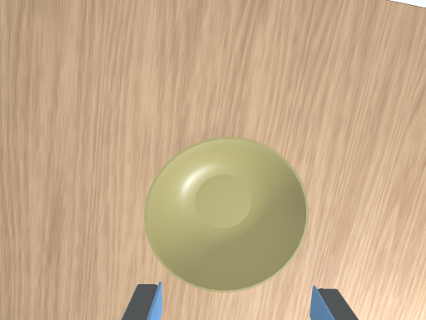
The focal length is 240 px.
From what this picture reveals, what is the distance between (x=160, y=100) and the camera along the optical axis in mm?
308

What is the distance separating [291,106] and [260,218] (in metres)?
0.156

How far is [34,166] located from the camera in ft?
1.040

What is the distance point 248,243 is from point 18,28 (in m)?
0.394

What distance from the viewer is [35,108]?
0.999 ft

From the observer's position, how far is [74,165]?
1.046 feet

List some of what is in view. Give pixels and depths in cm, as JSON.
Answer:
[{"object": "bowl", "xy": [226, 214], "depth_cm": 33.5}]

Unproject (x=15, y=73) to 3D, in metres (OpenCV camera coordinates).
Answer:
(-0.244, -0.106, 0.296)

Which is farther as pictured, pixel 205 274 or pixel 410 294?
pixel 410 294

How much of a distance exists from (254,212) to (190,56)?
222 millimetres

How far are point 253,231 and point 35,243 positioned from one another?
12.01 inches

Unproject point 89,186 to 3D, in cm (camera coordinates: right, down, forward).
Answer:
(-16.7, 3.5, 32.4)

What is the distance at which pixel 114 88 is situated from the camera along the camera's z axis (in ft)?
0.997

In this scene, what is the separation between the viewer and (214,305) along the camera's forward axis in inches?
14.30

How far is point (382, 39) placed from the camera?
0.306m

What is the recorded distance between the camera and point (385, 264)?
1.189ft

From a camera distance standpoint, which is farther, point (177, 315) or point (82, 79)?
point (177, 315)

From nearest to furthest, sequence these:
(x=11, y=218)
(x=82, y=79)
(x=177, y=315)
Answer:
(x=82, y=79) < (x=11, y=218) < (x=177, y=315)
